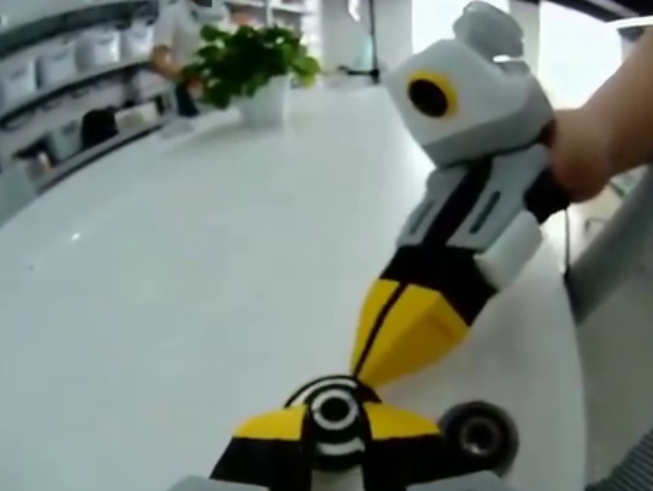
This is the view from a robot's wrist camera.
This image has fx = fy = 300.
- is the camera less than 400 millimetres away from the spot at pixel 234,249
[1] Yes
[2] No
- 1
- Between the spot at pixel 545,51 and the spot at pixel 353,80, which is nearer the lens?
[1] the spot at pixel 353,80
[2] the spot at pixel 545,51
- 1
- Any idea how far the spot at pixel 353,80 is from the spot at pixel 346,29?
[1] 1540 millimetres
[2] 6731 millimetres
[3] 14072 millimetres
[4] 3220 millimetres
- 4
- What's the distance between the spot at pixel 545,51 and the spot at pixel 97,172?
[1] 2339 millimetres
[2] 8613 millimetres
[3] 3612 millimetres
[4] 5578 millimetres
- 4
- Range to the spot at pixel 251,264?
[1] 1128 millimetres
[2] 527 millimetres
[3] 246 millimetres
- 3
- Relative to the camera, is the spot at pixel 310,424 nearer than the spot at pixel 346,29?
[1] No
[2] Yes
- 2
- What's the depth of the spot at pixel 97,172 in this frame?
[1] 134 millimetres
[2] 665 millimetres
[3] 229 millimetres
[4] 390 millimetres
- 2
